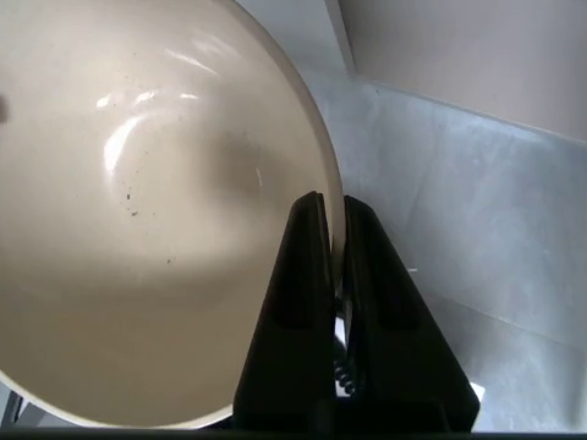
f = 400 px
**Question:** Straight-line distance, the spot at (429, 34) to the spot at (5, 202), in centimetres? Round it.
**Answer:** Looks like 46 cm.

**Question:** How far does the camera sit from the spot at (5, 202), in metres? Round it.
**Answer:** Depth: 0.18 m.

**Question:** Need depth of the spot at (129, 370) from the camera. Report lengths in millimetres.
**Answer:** About 176 mm.

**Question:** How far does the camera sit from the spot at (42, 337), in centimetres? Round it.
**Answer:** Roughly 18 cm.

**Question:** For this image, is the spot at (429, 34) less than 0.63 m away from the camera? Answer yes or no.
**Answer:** Yes.

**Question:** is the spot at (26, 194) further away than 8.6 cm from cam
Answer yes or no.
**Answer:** Yes.

